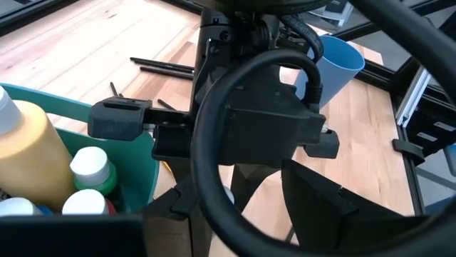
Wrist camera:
**Question:** In the camera image, with column numbers increasing rightward, does the blue cup have a larger or smaller column number than the gripper?
**Answer:** Larger.

**Question:** If objects in the photo were listed from top to bottom, which of the blue cup or the white cap at (86, 203) would come earlier?
**Answer:** The blue cup.

**Question:** The white cap at (86, 203) should sit in the middle of the final image. Trimming is not allowed, only adding canvas: which side, right or left?
**Answer:** Left.

**Question:** Would a small pan to the left move the teal bin at (129, 153) closer to the edge of the picture?
**Answer:** No.

**Question:** Would a student be correct in claiming the camera is closer to the blue cup than to the white cap at (86, 203)?
**Answer:** No.

**Question:** In the picture, if the white cap at (86, 203) slid a little to the left, would the sideways gap between the white cap at (86, 203) and the blue cup widen?
**Answer:** Yes.

